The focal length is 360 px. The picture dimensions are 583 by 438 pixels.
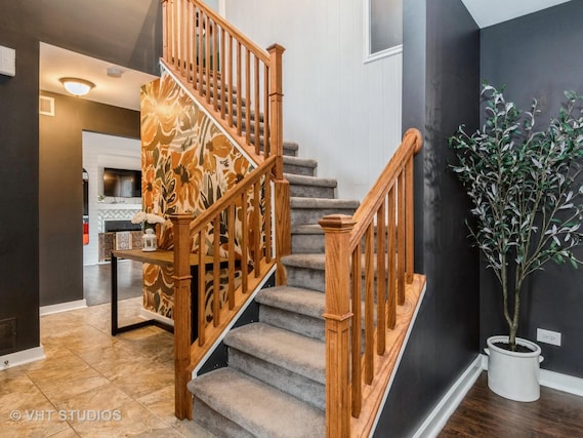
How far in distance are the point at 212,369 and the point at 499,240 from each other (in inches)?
82.5

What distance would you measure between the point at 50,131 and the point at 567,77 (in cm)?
526

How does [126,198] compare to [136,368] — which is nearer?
[136,368]

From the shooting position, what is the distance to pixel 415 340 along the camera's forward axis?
191cm

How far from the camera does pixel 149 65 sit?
391 cm

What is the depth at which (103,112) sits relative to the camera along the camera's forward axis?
4.87 metres

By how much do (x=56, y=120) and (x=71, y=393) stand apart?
3415 millimetres

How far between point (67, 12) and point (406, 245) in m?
3.63

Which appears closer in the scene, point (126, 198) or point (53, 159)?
point (53, 159)

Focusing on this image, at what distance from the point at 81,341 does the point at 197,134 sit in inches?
87.6

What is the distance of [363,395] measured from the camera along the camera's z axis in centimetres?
158

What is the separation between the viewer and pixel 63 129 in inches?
180

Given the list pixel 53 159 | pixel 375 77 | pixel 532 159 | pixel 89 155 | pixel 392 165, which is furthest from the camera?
pixel 89 155

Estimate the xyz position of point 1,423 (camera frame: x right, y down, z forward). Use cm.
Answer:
(-169, 119, 217)

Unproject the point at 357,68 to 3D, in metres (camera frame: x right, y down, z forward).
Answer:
(0.62, -1.41, 3.37)

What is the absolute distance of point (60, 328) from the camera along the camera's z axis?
386 centimetres

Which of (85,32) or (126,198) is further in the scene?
(126,198)

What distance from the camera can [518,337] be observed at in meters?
2.77

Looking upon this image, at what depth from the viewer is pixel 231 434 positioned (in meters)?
1.90

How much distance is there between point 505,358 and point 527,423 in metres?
0.40

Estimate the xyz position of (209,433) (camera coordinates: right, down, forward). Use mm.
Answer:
(-452, 1187, 2022)

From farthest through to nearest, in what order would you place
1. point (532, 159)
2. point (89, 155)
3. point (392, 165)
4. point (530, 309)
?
point (89, 155), point (530, 309), point (532, 159), point (392, 165)

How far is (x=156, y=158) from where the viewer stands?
4.02 metres
